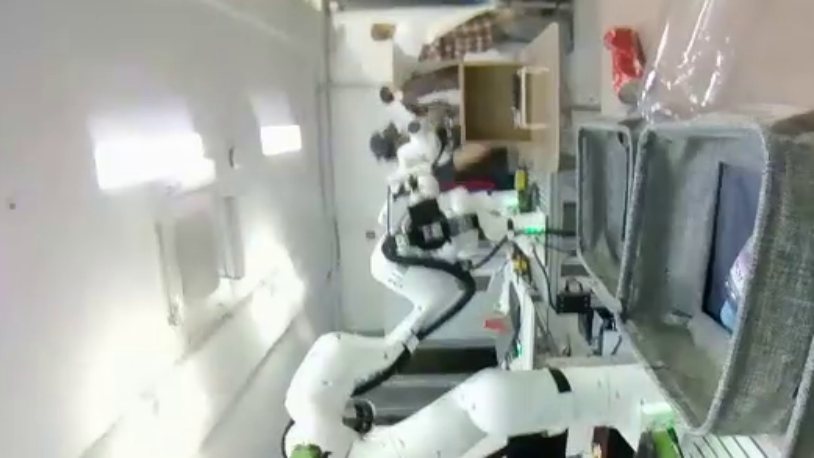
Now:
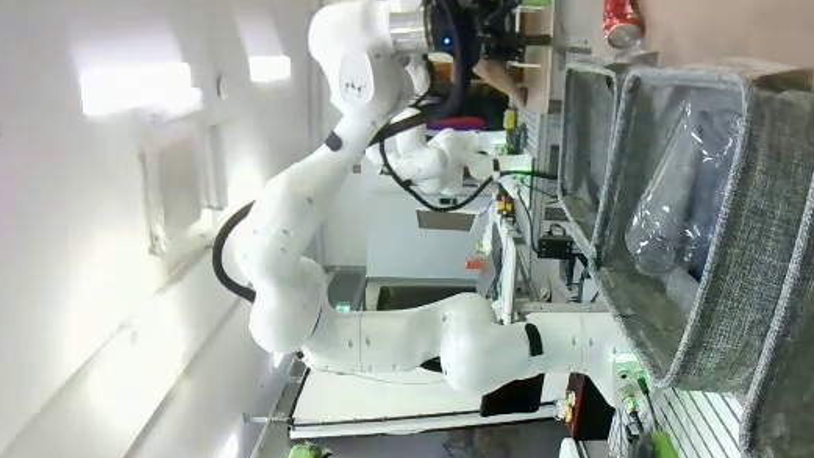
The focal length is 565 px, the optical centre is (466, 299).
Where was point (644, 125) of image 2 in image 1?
[661, 178]
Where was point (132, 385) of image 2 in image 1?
[154, 454]
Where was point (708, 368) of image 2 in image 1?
[744, 412]
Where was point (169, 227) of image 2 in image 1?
[187, 297]
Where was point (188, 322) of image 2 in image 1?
[208, 391]
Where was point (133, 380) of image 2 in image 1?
[155, 449]
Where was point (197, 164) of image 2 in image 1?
[213, 234]
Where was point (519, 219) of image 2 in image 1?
[535, 277]
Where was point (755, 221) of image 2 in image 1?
[783, 265]
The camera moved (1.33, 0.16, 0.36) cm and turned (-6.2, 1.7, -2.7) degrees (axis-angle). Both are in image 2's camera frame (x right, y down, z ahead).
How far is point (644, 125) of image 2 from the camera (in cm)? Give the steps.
Same point in image 1: (661, 178)
Lens distortion: too large to triangulate
Depth ~ 56.8 cm
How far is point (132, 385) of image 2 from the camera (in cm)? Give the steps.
Same point in image 1: (154, 454)
Lens distortion: too large to triangulate
Depth ~ 232.5 cm
